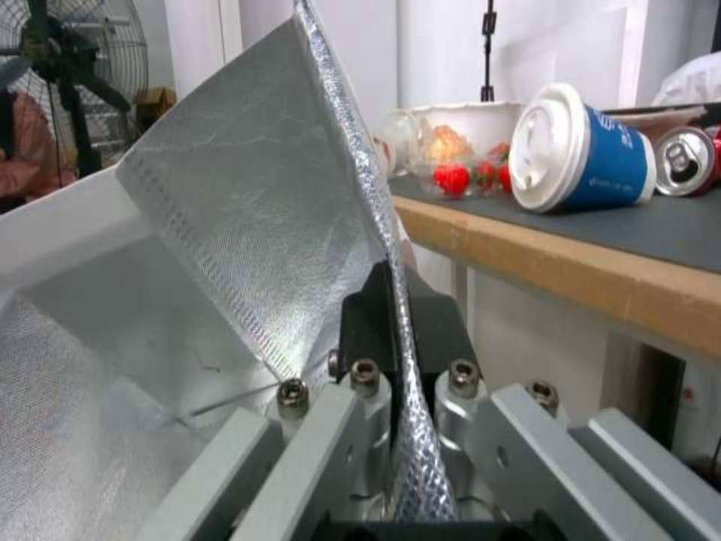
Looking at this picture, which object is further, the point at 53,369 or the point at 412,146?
the point at 412,146

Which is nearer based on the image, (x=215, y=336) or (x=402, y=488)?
(x=402, y=488)

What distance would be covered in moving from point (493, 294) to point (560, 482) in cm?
119.7

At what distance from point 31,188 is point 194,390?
1.82 m

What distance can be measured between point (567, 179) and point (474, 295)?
1.00 meters

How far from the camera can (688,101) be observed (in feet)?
2.11

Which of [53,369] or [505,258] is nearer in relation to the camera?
[53,369]

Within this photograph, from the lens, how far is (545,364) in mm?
1060

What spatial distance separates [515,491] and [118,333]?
0.22 metres

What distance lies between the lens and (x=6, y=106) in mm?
1393

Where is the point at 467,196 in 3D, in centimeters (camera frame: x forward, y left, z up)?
(42.7, -12.2, 6.6)

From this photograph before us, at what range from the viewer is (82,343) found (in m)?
0.20

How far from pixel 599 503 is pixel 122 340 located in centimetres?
23.2

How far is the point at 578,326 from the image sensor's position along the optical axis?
95.4 centimetres

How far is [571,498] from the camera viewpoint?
0.06m

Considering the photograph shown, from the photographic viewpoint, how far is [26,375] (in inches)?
7.34

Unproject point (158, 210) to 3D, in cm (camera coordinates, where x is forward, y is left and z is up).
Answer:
(18.2, 10.3, 2.3)

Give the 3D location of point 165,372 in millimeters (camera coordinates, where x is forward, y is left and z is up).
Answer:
(219, 120, -46)

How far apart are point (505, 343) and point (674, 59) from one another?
2.264 ft

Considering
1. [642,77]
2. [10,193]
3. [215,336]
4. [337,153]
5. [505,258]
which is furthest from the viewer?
[10,193]

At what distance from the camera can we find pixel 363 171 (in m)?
0.14

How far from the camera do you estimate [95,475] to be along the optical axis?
19.6cm

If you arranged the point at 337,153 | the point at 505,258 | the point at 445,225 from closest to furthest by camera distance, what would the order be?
the point at 337,153 < the point at 505,258 < the point at 445,225
